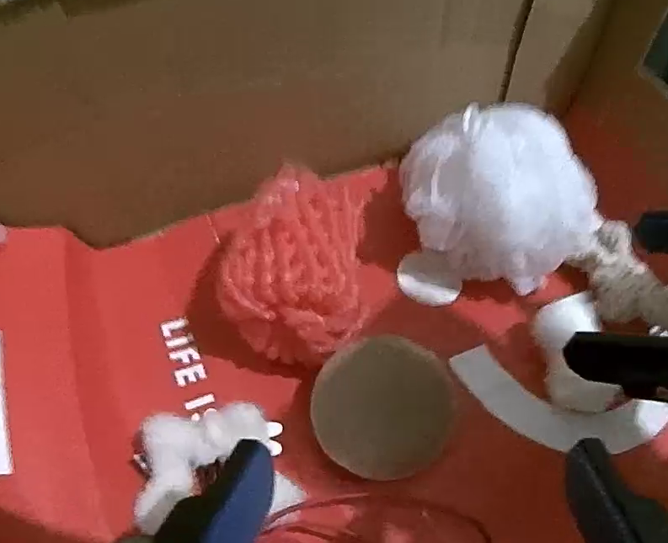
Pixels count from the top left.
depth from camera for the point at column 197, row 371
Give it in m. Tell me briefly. Roughly 0.212 m from the viewpoint.
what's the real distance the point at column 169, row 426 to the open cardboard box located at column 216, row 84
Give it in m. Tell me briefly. They're about 0.139 m apart.
